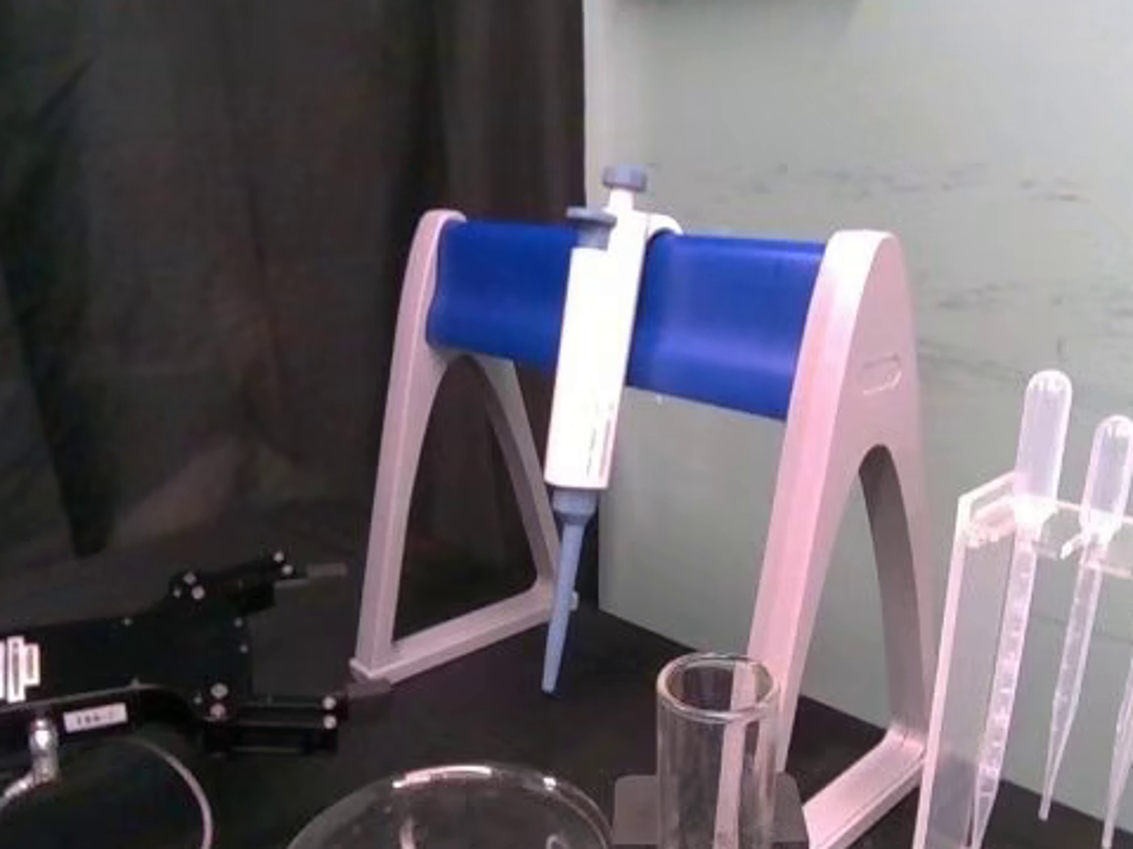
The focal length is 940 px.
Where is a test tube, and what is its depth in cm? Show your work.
Location: (717, 698)
Edge pixels: (661, 827), (772, 827)
Size in the image = 772 − 661 = 111 px
Actual size ≈ 1.6 cm
Distance = focal length × actual size / size in the image = 940 × 1.6 / 111 = 13.5 cm
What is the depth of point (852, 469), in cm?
35.4
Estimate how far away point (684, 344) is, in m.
0.394
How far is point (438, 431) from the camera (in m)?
0.923
